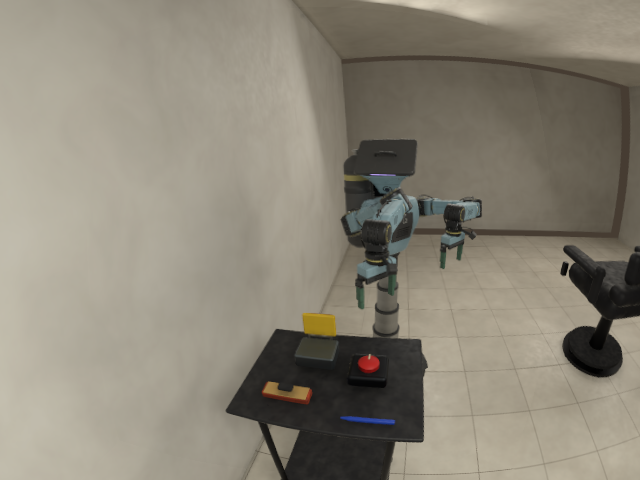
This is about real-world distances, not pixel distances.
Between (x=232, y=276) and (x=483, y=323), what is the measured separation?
2.384 meters

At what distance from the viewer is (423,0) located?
6.365ft

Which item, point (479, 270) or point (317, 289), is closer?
point (317, 289)

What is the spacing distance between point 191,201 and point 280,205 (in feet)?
3.060

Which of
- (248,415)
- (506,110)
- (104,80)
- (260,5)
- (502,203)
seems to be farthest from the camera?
(502,203)

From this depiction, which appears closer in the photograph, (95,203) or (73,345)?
(73,345)

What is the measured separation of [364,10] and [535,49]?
2.539 metres

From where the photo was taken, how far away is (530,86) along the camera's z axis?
150.73 inches

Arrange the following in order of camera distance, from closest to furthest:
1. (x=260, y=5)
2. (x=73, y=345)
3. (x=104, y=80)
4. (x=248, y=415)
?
(x=73, y=345), (x=104, y=80), (x=248, y=415), (x=260, y=5)

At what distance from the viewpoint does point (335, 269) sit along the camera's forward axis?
379.2 centimetres

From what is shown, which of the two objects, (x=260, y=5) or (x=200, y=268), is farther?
(x=260, y=5)

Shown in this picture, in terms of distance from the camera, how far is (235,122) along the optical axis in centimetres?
135.9

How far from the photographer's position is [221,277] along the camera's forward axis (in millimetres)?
1293

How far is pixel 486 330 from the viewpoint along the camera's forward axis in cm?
239.5

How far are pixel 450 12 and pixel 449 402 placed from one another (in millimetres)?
3436

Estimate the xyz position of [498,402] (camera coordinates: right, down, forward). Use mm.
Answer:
(1268, 1154, 1619)

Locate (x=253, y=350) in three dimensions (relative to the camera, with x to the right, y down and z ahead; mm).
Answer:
(-379, 630, 1583)

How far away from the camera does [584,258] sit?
154.9 centimetres

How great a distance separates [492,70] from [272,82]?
439.4 centimetres

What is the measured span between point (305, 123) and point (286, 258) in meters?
1.217

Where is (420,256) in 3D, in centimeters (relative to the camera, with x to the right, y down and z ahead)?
(145.3, 23.8, 411.5)

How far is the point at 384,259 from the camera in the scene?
2.562ft

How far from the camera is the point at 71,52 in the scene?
470 mm
